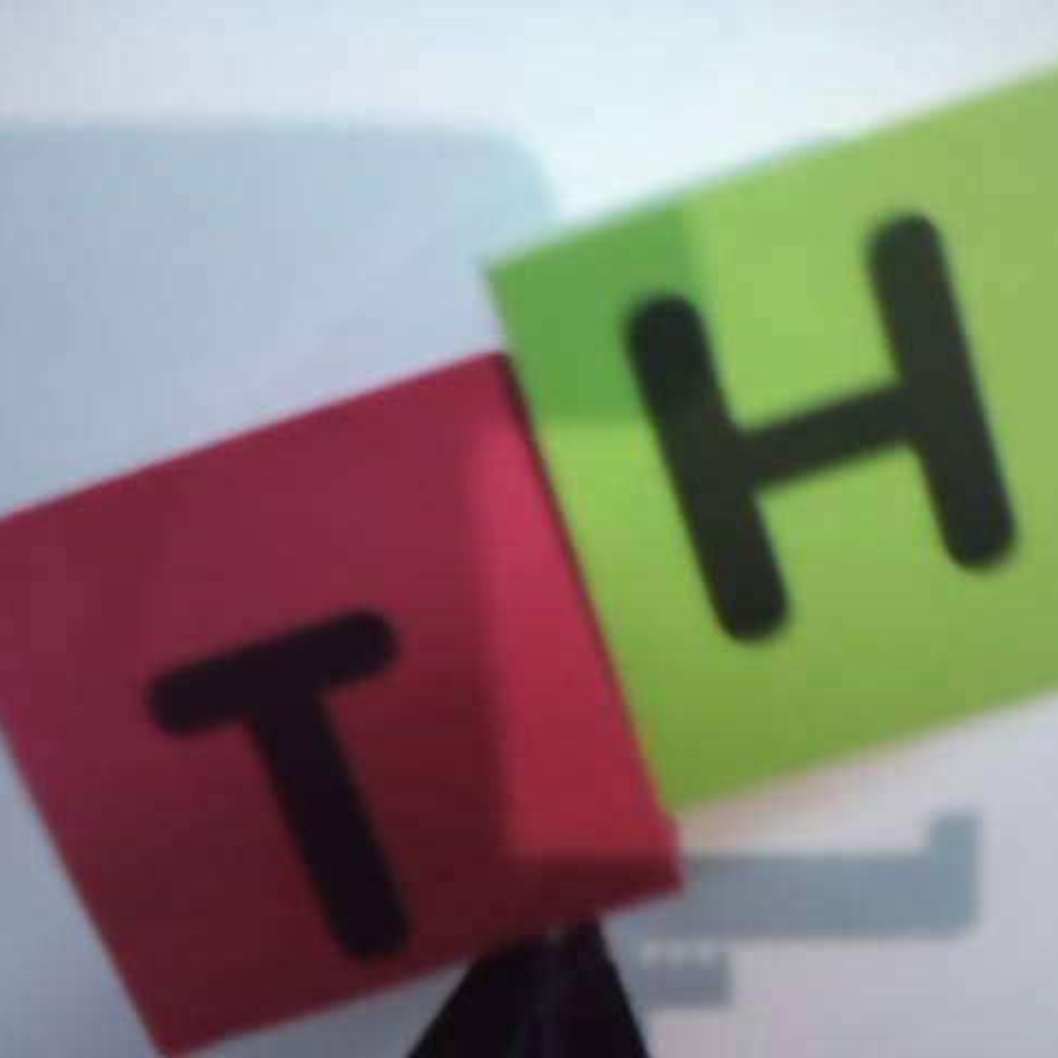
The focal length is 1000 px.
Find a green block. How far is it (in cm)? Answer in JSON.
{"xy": [922, 607], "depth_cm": 8.7}
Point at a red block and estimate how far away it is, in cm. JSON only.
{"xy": [289, 662], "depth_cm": 8.6}
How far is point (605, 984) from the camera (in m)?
0.08
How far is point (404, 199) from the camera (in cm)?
12.8
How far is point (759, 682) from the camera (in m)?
0.09
